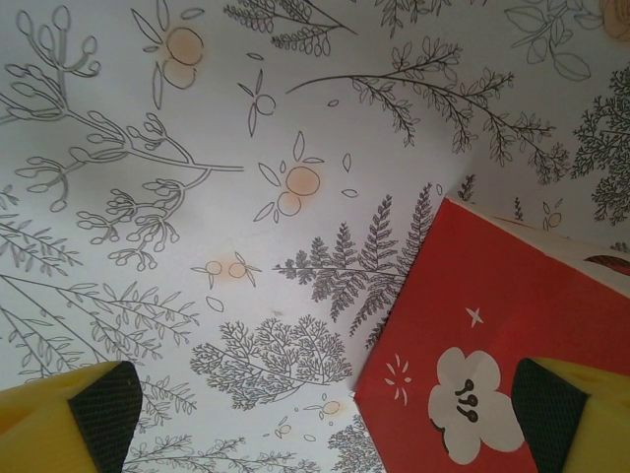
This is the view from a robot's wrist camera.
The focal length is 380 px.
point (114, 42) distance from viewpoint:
0.112 m
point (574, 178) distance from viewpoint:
0.176 m
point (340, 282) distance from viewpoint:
0.167 m
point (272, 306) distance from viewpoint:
0.163 m
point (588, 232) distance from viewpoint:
0.192 m
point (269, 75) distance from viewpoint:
0.126 m
